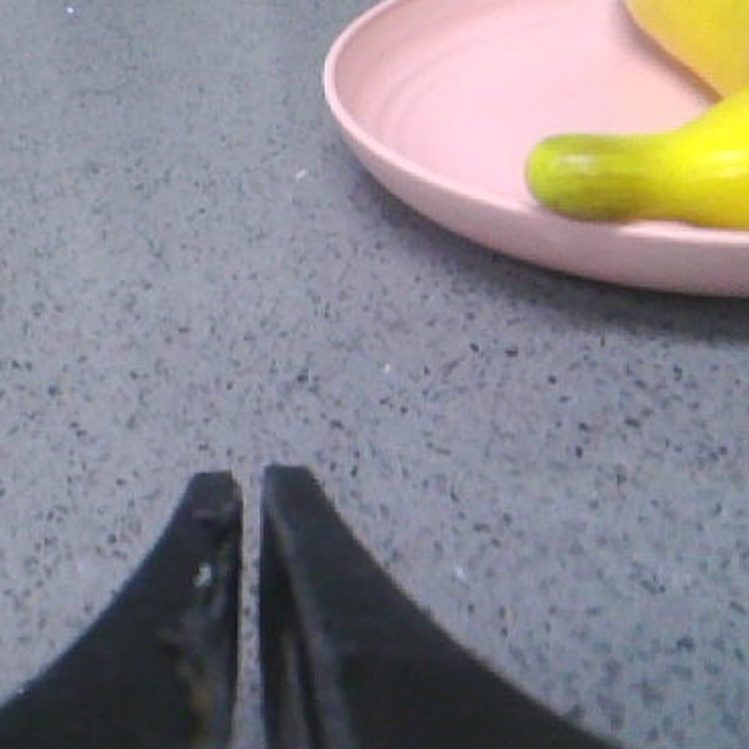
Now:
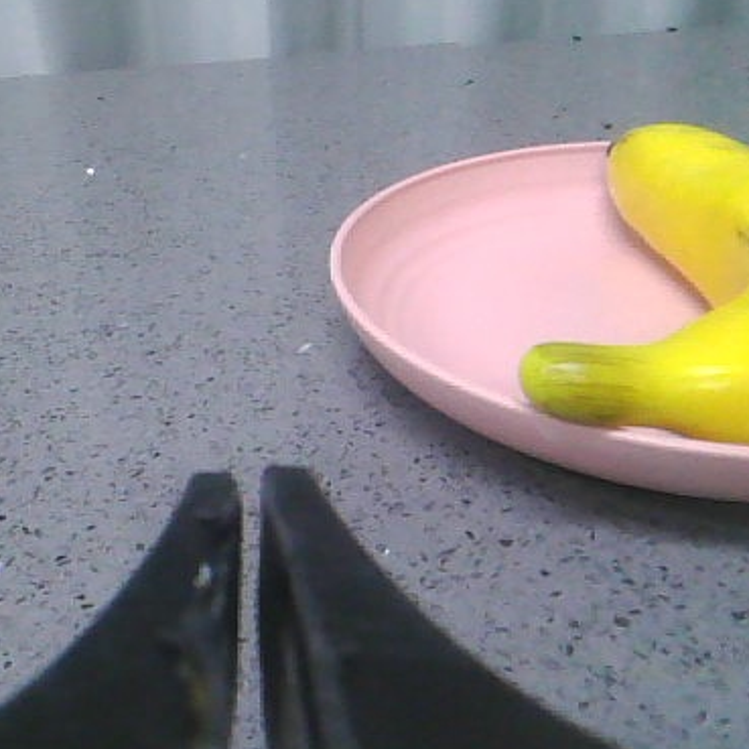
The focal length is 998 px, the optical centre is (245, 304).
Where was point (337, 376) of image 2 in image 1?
[335, 201]
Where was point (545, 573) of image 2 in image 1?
[552, 380]
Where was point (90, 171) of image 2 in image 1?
[70, 10]
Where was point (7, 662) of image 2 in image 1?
[1, 489]
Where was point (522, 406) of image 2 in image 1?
[529, 209]
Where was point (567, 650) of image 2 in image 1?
[575, 452]
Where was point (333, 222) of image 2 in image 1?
[329, 44]
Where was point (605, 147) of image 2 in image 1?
out of view
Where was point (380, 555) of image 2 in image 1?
[381, 371]
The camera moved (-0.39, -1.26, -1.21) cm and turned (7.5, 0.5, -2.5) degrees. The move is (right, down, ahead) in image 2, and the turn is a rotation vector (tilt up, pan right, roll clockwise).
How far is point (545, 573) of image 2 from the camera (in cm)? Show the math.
In image 1: (552, 380)
Lens distortion: small
Corrected for the turn = (552, 380) rotated by (-7.5, -0.5, 2.5) degrees = (542, 527)
Parallax in y = 527 - 573 = -46 px
Pixels from centre = 527 - 304 = 223 px
Depth = (focal length * move down - pixels from centre * move ahead) / parallax = (998 * (-1.26) - 223 * (-1.21)) / (-46) = (-1257.48 - (-269.83)) / (-46) = -987.65 / (-46) = 21.5 cm
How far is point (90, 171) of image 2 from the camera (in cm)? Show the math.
In image 1: (70, 10)
Lens distortion: small
Corrected for the turn = (70, 10) rotated by (-7.5, -0.5, 2.5) degrees = (76, 140)
Parallax in y = 140 - 171 = -31 px
Pixels from centre = 140 - 304 = -164 px
Depth = (focal length * move down - pixels from centre * move ahead) / parallax = (998 * (-1.26) - (-164) * (-1.21)) / (-31) = (-1257.48 - 198.44) / (-31) = -1455.92 / (-31) = 47.0 cm
